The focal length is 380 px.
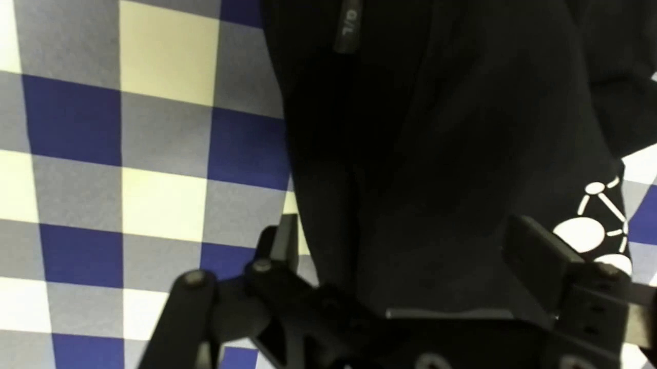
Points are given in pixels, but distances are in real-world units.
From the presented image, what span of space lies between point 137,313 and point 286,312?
0.19 meters

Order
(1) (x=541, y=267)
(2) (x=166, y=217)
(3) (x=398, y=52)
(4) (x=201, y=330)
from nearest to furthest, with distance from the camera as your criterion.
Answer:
(4) (x=201, y=330) < (1) (x=541, y=267) < (3) (x=398, y=52) < (2) (x=166, y=217)

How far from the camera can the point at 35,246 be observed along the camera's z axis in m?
0.21

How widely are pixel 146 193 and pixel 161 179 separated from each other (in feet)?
0.04

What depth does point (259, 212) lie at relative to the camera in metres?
0.22

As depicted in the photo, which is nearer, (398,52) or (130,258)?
(398,52)

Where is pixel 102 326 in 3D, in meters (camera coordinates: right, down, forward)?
(-0.146, 0.091, 0.243)

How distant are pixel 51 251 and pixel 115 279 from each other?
3.7 centimetres

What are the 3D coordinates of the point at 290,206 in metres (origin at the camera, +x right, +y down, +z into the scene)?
(-0.023, 0.012, 0.222)

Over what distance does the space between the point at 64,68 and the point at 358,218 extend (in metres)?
0.16

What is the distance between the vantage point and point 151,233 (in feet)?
0.72

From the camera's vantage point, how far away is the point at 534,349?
0.09 metres

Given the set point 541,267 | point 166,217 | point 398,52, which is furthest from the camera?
point 166,217

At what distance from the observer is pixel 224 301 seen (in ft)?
0.35

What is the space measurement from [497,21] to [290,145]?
0.11 meters

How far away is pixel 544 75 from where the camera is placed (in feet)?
0.57

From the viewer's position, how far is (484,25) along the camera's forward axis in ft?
0.55

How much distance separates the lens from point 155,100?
0.19m

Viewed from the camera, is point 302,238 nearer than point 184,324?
No

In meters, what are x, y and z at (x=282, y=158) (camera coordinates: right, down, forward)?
(-0.026, -0.015, 0.209)

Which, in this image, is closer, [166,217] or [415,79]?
[415,79]

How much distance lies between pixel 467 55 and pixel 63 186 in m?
0.21

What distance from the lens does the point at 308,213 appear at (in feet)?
0.65
